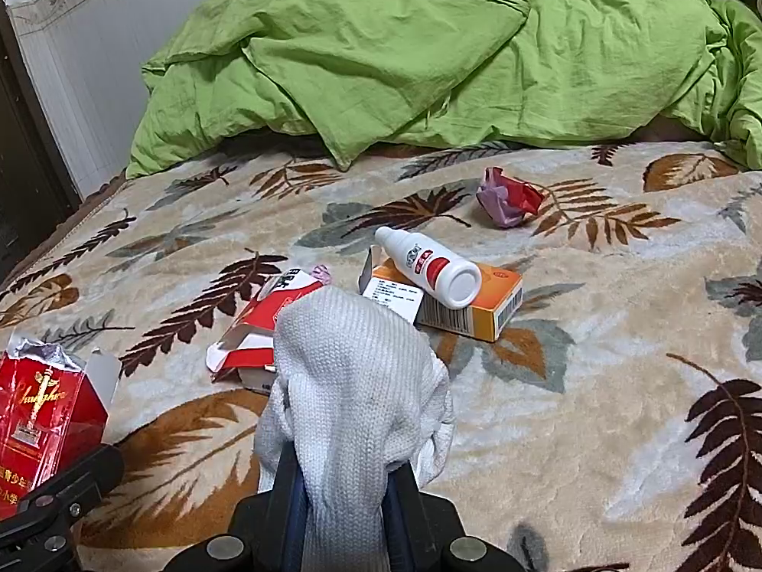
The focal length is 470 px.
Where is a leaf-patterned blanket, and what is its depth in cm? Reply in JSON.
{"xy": [691, 341], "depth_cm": 22.7}
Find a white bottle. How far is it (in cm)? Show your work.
Position in the image: (428, 265)
Endpoints: (414, 284), (438, 243)
Span in pixels = sqrt((438 - 414)^2 + (284 - 243)^2) = 48 px
Real span ≈ 2.9 cm
Distance from the camera = focal length * real span / span in pixels = 470 * 2.9 / 48 = 28.4 cm
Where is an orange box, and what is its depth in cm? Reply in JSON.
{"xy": [470, 303], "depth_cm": 27.5}
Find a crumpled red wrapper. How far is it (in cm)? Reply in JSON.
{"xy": [509, 196], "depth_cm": 35.3}
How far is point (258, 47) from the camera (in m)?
0.553
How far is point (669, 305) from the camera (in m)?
0.257
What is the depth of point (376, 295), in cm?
27.9
